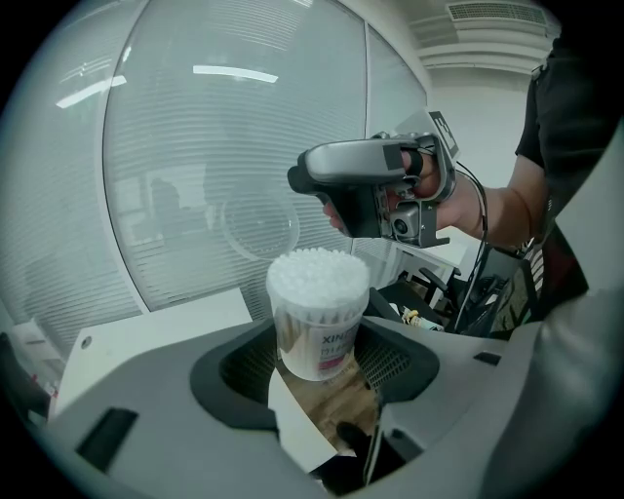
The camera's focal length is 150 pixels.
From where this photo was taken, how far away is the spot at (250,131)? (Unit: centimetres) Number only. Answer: 38.2
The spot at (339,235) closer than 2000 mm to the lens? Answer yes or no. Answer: yes
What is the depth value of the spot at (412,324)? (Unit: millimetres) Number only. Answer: 727
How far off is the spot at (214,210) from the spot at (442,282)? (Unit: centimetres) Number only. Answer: 133.5
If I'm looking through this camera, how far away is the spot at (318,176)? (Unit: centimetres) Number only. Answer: 9.2
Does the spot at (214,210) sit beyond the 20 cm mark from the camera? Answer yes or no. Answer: yes
